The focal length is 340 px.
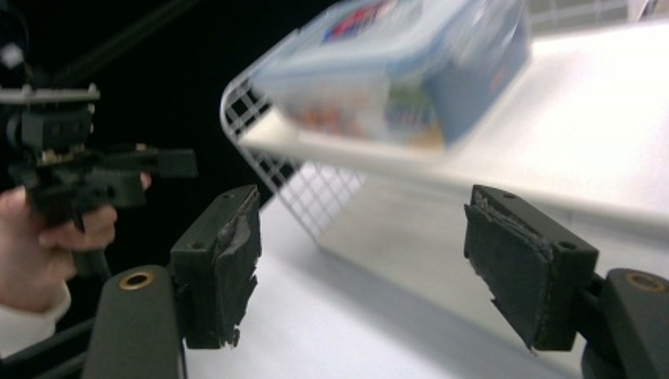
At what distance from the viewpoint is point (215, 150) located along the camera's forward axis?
1.178 m

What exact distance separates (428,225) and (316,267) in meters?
0.166

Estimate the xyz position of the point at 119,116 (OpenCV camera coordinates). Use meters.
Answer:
(-0.631, -0.214, 1.001)

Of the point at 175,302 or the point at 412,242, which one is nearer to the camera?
the point at 175,302

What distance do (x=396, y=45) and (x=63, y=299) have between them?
407 mm

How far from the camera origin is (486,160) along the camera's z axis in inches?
7.75

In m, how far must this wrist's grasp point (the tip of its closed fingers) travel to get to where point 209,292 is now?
0.057

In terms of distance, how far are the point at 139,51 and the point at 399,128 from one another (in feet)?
3.479

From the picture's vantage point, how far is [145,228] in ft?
3.625

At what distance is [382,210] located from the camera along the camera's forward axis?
481 millimetres

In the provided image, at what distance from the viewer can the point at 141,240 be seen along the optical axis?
110.9cm

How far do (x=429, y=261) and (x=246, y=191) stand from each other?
0.328 meters

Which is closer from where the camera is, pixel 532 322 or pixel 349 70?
pixel 532 322

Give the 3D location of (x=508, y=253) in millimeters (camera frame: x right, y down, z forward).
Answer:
(41, 15, 81)

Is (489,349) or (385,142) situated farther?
(489,349)

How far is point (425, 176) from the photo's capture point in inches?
8.36

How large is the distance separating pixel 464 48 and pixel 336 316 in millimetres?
325

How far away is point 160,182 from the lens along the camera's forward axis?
1.094 m

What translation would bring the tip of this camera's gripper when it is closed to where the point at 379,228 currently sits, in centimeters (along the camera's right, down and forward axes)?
(5.2, 4.6, 34.8)

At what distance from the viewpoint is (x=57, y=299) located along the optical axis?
0.349 meters

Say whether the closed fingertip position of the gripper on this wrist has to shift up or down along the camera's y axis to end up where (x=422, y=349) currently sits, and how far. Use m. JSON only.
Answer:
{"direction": "down", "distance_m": 0.150}

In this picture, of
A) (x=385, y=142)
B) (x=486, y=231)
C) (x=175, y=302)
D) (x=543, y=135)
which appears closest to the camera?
(x=175, y=302)

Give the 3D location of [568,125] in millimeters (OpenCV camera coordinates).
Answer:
(130, -35, 189)

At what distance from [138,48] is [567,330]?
3.926 ft

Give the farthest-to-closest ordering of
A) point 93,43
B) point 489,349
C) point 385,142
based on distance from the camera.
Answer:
point 93,43, point 489,349, point 385,142

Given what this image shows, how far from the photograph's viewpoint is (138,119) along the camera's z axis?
1.031 m

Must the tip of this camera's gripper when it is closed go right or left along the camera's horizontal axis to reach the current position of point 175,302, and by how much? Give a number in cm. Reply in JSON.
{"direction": "left", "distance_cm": 3.7}
